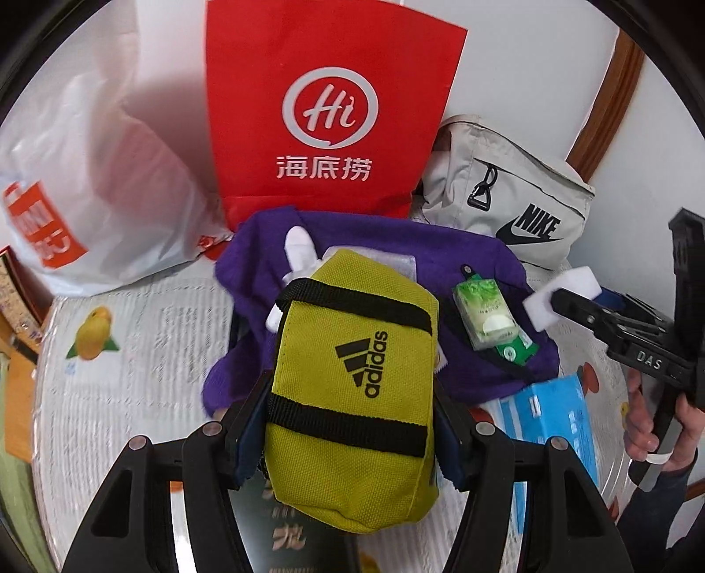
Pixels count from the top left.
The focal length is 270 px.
measured distance the yellow pouch at (x=353, y=388) to the dark box at (x=286, y=529)	10.7 centimetres
distance camera to the spot at (x=171, y=248)	23.1 centimetres
the small green packet at (x=485, y=317) z distance from camera	25.5 centimetres
deeper object, the yellow pouch at (x=353, y=388) vs the dark box at (x=286, y=529)	the dark box
viewer distance to the spot at (x=383, y=293)	10.8 centimetres
depth to the spot at (x=287, y=89)	17.1 centimetres
